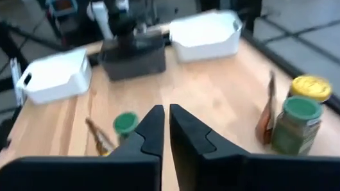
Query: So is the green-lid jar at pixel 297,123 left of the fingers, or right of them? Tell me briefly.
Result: Right.
